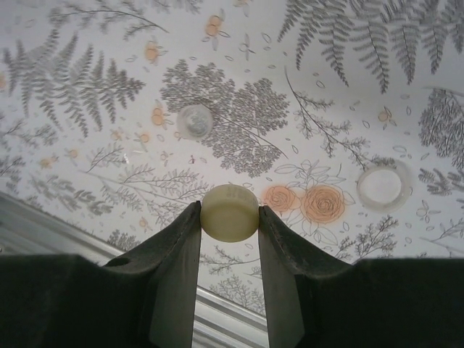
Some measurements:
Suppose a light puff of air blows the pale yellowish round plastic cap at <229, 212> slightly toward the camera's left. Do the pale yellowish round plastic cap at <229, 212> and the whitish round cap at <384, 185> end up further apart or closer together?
further apart
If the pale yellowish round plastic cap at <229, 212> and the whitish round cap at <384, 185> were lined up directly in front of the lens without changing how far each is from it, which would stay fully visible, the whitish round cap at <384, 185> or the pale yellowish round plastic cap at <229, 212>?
the pale yellowish round plastic cap
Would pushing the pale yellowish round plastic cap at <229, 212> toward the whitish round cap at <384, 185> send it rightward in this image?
yes
